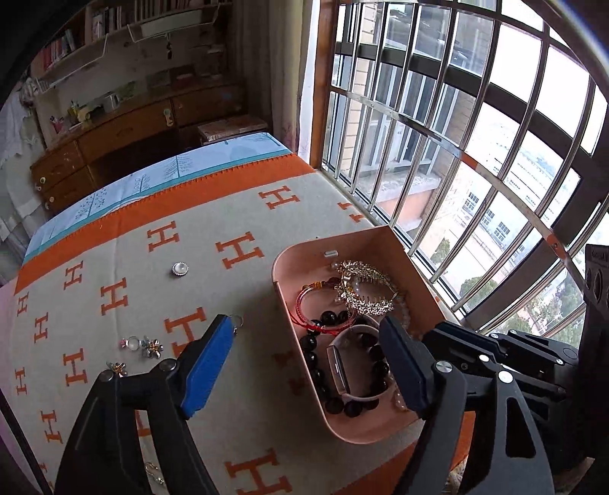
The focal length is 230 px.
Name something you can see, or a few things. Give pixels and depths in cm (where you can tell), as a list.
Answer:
- red bangle (324,308)
- orange-and-cream H-patterned blanket (126,267): 24.1 cm
- round pearl brooch (178,269): 24.1 cm
- dark bead bracelet (335,404)
- pink tray (365,432): 15.0 cm
- gold leaf hair comb (362,286): 23.7 cm

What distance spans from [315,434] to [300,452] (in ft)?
0.07

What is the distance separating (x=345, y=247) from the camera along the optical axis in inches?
9.33

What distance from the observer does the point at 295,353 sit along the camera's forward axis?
0.20m

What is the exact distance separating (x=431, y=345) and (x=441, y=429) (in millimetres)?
105

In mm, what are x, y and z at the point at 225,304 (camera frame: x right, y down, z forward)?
(-78, 47, 223)

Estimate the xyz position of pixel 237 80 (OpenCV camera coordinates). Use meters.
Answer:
(-0.295, -0.797, 0.802)

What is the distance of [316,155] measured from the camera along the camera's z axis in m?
0.98

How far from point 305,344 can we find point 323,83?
919 mm

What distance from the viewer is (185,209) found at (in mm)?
310

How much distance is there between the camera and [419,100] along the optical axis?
46.7 centimetres

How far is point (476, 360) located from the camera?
0.335ft

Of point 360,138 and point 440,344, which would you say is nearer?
point 440,344

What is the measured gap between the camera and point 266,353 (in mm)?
196

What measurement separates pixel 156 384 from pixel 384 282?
8.71 inches

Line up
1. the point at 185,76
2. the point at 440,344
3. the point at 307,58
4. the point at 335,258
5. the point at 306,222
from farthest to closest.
the point at 185,76 → the point at 307,58 → the point at 306,222 → the point at 335,258 → the point at 440,344

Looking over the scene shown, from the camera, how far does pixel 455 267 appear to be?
22.37 inches

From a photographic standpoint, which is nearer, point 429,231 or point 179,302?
point 179,302
